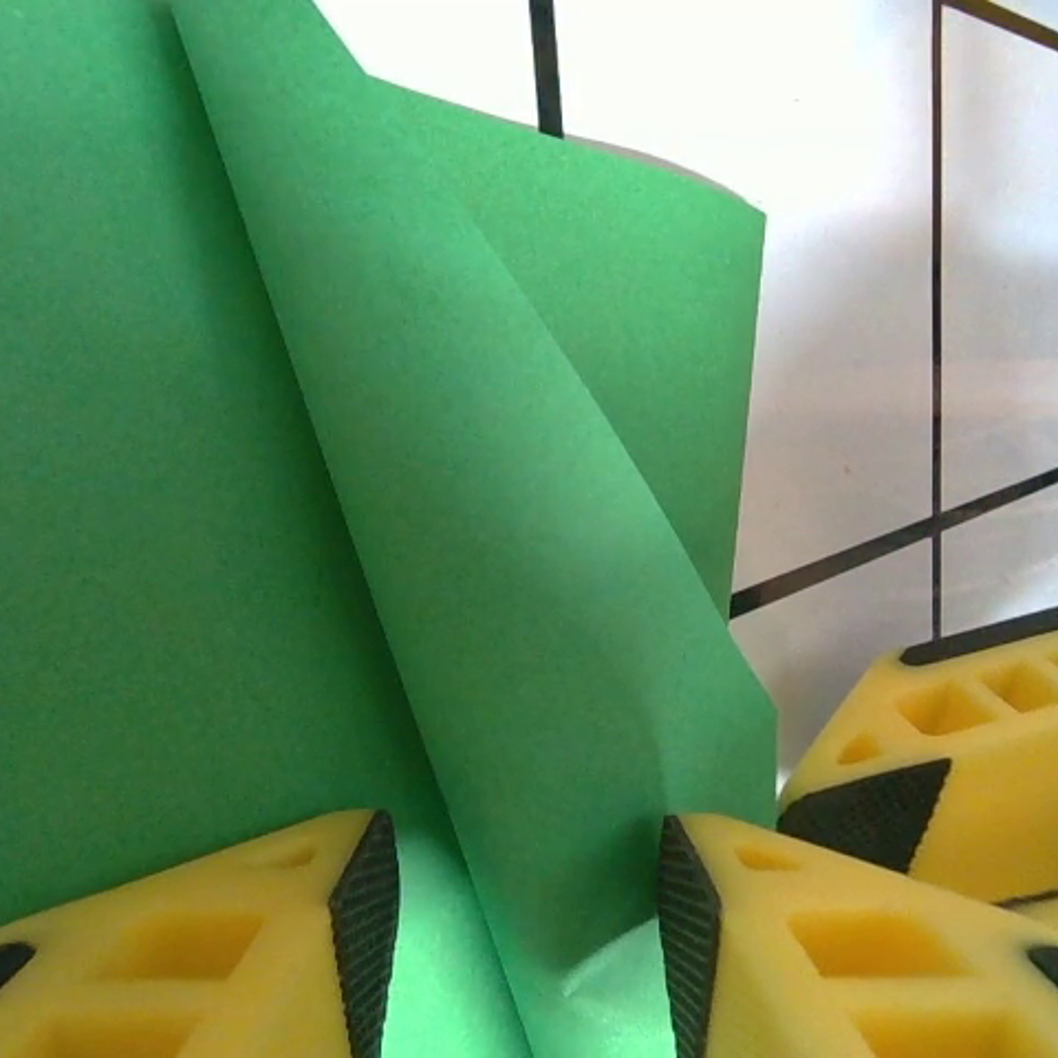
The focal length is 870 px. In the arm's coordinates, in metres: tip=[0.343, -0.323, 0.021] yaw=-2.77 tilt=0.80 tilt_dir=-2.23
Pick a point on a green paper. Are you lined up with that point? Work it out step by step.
Green paper: at (589, 704)
Where the gripper would land if it went straight down: (527, 851)
Error right in the picture ≈ 0.002 m
Error up in the picture ≈ 0.016 m
Picture right, in the arm's axes = (cos(yaw), sin(yaw)) = (cos(-2.77), sin(-2.77)) = (-0.932, -0.363)
Picture up, in the arm's axes = (-sin(yaw), cos(yaw)) = (0.363, -0.932)
Move = error right · picture right + error up · picture up = 0.002 · (-0.932, -0.363) + 0.016 · (0.363, -0.932) = (0.004, -0.016) m
Target = tip + move = (0.343, -0.323) + (0.004, -0.016) = (0.347, -0.339) m
Length of the move = √(0.004² + (-0.016)²) = 0.016 m
Lined up (within 0.02 m)? 0.016 < 0.02, so yes
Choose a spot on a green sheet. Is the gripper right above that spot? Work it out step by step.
Green sheet: at (510, 307)
Where the gripper would land if it went straight down: (527, 851)
Error right in the picture ≈ -0.004 m
Error up in the picture ≈ 0.056 m
Picture right, in the arm's axes = (cos(yaw), sin(yaw)) = (cos(-2.77), sin(-2.77)) = (-0.932, -0.363)
Picture up, in the arm's axes = (-sin(yaw), cos(yaw)) = (0.363, -0.932)
Move = error right · picture right + error up · picture up = -0.004 · (-0.932, -0.363) + 0.056 · (0.363, -0.932) = (0.024, -0.051) m
Target = tip + move = (0.343, -0.323) + (0.024, -0.051) = (0.367, -0.374) m
Length of the move = √(0.024² + (-0.051)²) = 0.056 m
Lined up (within 0.02 m)? 0.056 ≥ 0.02, so no
